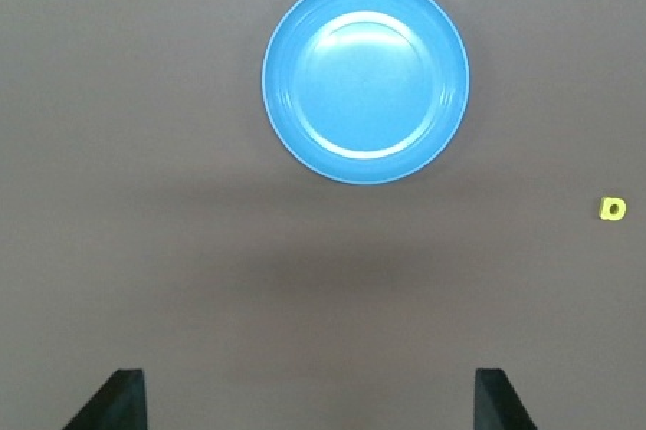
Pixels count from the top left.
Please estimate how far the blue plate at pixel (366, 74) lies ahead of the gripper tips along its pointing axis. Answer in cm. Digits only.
39.7

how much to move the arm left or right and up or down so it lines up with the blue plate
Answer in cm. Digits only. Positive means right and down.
2.9, -12.2

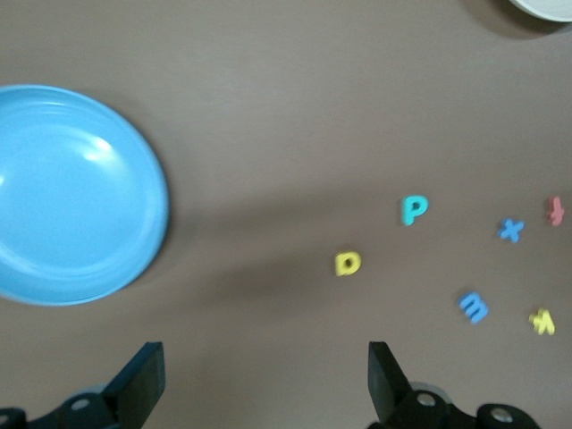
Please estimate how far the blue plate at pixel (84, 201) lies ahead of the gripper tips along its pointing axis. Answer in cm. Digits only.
17.1

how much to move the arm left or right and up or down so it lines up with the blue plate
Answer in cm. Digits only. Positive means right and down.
-18.6, -6.4

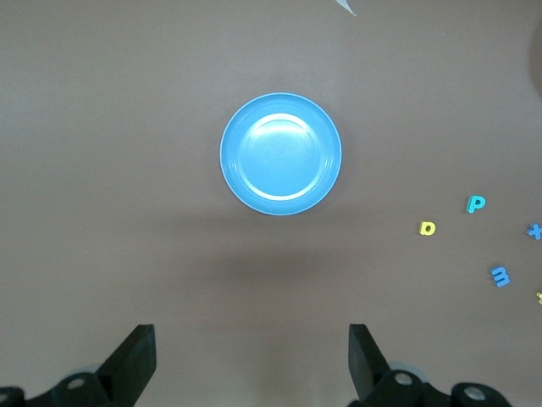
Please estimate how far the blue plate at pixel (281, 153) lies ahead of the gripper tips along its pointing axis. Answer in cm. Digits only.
39.8

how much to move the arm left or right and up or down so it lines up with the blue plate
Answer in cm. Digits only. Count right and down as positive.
2.3, -11.8

